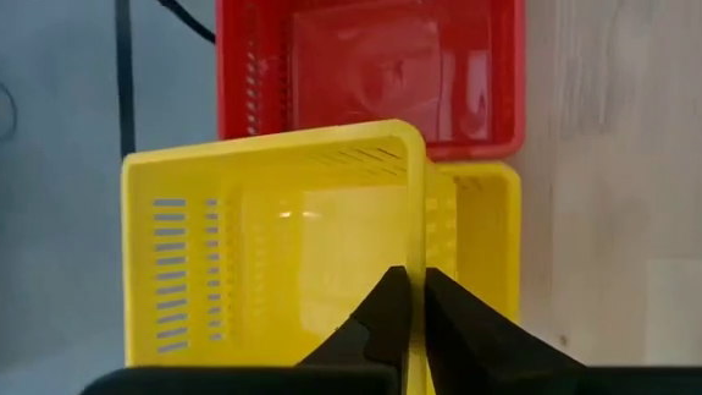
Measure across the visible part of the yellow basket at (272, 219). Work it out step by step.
Physical size ~ 18.3 cm
Edges: (125, 268), (519, 220)
Size in pixels = sqrt((519 - 125)**2 + (268 - 220)**2) = 397 px
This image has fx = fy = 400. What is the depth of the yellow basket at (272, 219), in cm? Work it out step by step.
Depth = focal length * physical size / size in pixels = 400 * 18.3 / 397 = 18.4 cm
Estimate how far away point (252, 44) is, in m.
0.220
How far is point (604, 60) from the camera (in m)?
0.203
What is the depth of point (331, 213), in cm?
17.7
